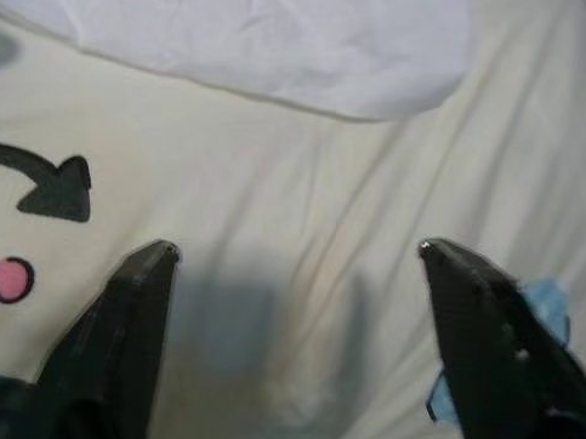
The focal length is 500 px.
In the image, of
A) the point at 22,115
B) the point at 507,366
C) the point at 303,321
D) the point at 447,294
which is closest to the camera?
the point at 507,366

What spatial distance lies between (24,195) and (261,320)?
86 mm

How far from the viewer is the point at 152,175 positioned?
0.517ft

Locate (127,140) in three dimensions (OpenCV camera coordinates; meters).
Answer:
(-0.054, -0.026, 0.158)

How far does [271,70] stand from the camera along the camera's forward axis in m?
0.186

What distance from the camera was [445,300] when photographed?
101 mm

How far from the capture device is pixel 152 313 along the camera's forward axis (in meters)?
0.092

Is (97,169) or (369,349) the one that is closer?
(97,169)

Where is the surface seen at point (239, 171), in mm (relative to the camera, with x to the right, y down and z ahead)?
(-19, -17, 173)

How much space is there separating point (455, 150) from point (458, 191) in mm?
18

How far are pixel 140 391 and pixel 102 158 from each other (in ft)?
0.300

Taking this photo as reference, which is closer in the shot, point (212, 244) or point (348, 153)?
point (212, 244)

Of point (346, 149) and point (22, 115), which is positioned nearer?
point (22, 115)

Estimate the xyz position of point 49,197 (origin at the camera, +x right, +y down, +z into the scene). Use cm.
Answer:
(-7.2, -0.7, 14.1)

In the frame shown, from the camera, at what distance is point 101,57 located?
0.535 ft

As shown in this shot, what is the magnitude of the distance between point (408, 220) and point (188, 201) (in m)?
0.089

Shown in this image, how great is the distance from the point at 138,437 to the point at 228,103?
5.01 inches

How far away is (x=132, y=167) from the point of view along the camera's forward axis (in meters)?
0.156

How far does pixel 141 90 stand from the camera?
6.56 inches

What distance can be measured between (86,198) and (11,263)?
0.028 metres

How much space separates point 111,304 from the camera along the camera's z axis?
3.16 inches

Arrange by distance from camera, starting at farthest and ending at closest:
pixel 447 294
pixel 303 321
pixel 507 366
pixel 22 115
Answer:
pixel 303 321 > pixel 22 115 > pixel 447 294 > pixel 507 366

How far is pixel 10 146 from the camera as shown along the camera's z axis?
0.142 metres
